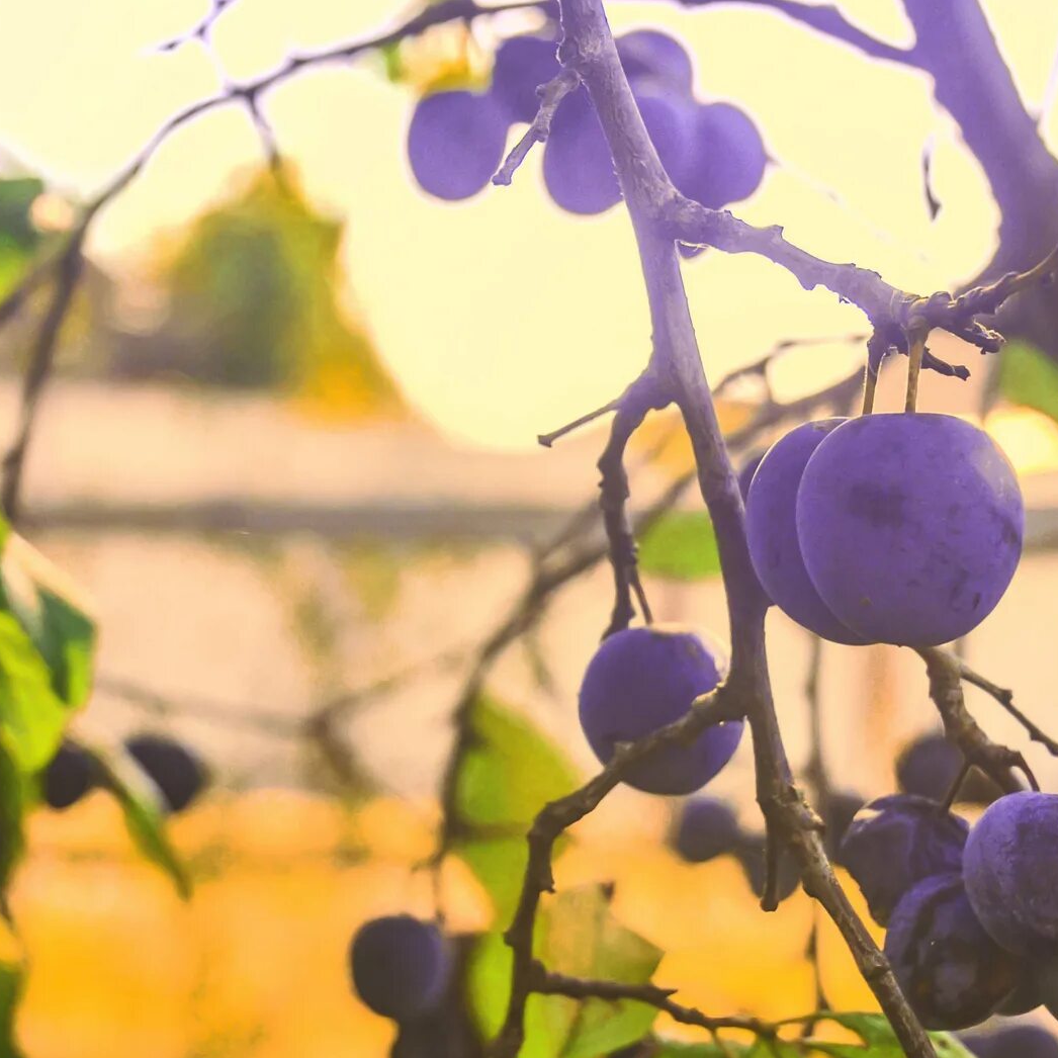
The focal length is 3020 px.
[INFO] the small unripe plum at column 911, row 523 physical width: 2.6 centimetres.
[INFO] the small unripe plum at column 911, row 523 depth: 33.8 centimetres.
